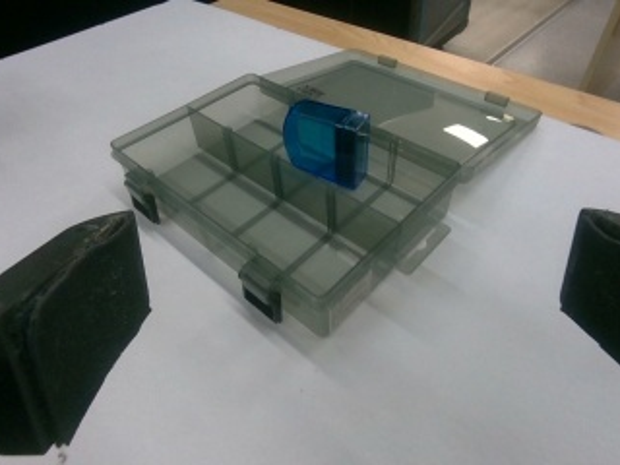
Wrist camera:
Input: depth of the point at (227, 111)
Round it. Don't use digits.
Output: Thirty-four centimetres.
Input: Report the depth value at the blue case. Round it. Don't use digits.
Output: Twenty-eight centimetres.
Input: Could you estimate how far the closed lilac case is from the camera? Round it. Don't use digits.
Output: No closed lilac case in this image.
Input: Between the point at (611, 307) and the point at (287, 248), how far is it? Round it. Don't use digits.
Output: Twenty centimetres.
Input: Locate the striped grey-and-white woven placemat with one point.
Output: Not in the image.
